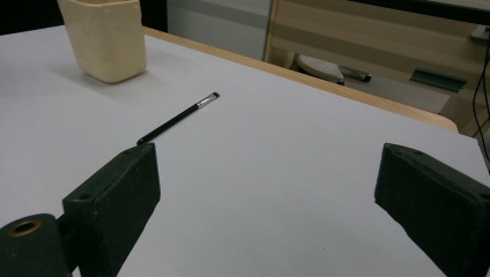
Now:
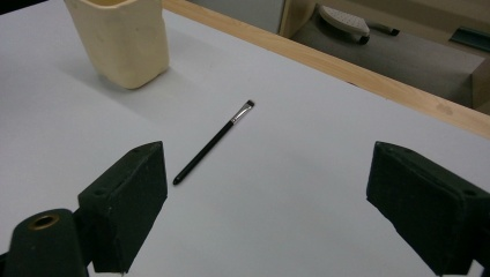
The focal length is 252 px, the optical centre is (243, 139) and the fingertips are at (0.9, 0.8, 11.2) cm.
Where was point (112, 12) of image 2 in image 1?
[97, 9]
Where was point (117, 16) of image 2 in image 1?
[101, 13]
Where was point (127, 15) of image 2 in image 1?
[110, 14]
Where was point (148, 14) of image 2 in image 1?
[128, 16]
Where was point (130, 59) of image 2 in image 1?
[110, 53]
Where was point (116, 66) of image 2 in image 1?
[97, 58]
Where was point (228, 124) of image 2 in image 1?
[193, 106]
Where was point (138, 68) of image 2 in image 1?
[117, 63]
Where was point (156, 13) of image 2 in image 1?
[135, 17]
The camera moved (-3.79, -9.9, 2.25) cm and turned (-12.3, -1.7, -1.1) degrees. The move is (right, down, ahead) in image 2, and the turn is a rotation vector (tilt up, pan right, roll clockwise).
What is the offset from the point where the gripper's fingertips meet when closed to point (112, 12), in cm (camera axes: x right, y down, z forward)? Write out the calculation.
Match in image 1: (97, 9)
Lens distortion: small
With the camera's turn undone = (97, 9) rotated by (12.3, 1.7, 1.1) degrees = (89, -69)
Disparity in y = -69 - 12 = -81 px
Pixels from centre = -69 - 139 = -208 px
Depth = (focal length * move down - pixels from centre * move ahead) / disparity = (252 * (-9.9) - (-208) * 2.25) / (-81) = (-2494.8 - (-468)) / (-81) = -2026.8 / (-81) = 25.0 cm
Right of the camera ~ -13.2 cm
Down from the camera ~ -12.8 cm
Offset = (right, down, depth) - fingertips = (-13.2, -12.8, 25.0) - (0.9, 0.8, 11.2) = (-14.1, -13.6, 13.8) cm
Between the fingers? no
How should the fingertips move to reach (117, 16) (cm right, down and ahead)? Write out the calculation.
Match in image 1: (101, 13)
Lens distortion: small
With the camera's turn undone = (101, 13) rotated by (12.3, 1.7, 1.1) degrees = (94, -64)
Disparity in y = -64 - 16 = -80 px
Pixels from centre = -64 - 139 = -203 px
Depth = (focal length * move down - pixels from centre * move ahead) / disparity = (252 * (-9.9) - (-203) * 2.25) / (-80) = (-2494.8 - (-456.75)) / (-80) = -2038.05 / (-80) = 25.5 cm
Right of the camera ~ -13.0 cm
Down from the camera ~ -12.5 cm
Offset = (right, down, depth) - fingertips = (-13.0, -12.5, 25.5) - (0.9, 0.8, 11.2) = (-13.9, -13.3, 14.3) cm
Between the fingers? no
